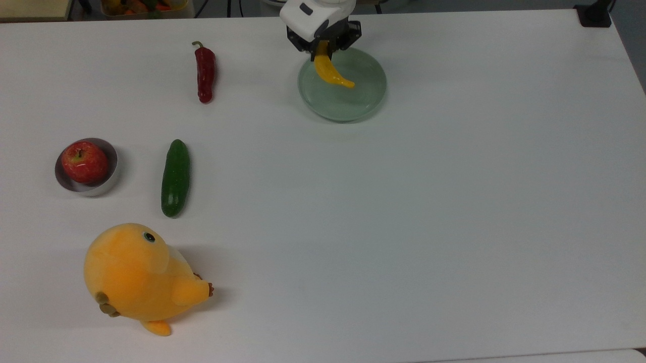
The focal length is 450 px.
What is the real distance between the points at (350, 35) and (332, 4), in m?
0.148
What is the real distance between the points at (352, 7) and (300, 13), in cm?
8.5
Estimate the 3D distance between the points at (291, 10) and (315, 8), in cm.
3.5
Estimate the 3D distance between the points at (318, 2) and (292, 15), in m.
0.044
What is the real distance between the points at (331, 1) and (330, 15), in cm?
2.1
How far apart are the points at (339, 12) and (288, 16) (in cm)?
7.8
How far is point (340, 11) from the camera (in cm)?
68.3
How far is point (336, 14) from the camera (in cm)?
68.6
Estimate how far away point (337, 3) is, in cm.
66.9
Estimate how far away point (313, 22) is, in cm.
67.4
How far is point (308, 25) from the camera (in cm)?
67.4
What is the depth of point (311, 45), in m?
0.824
